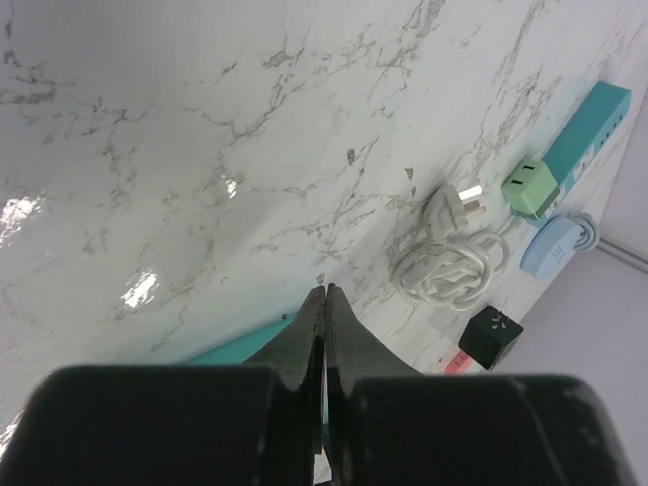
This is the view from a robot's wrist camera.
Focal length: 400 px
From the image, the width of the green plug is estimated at 5.0 centimetres.
